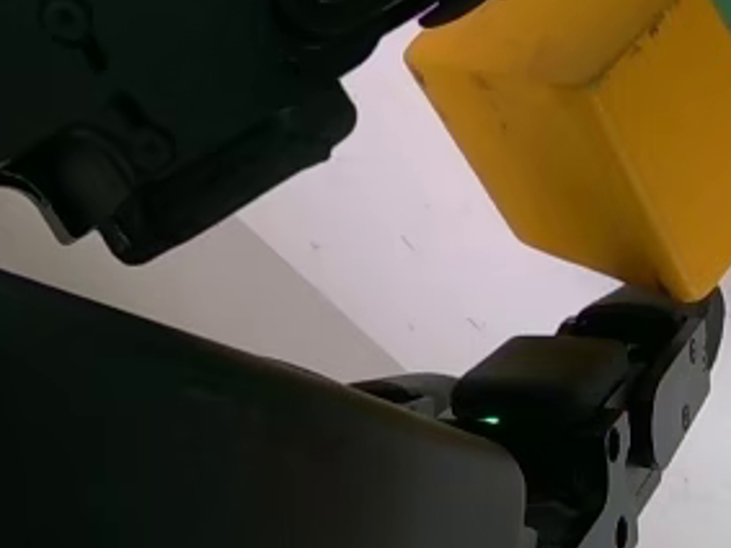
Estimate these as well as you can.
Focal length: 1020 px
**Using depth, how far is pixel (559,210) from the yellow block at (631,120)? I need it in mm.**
about 32 mm

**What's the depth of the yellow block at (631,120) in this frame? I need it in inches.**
about 5.8 in

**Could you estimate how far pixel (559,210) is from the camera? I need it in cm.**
about 17.6 cm

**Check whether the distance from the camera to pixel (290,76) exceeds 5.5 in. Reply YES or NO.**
NO

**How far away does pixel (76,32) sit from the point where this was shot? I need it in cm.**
about 8.1 cm

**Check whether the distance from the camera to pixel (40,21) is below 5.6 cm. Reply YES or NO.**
NO

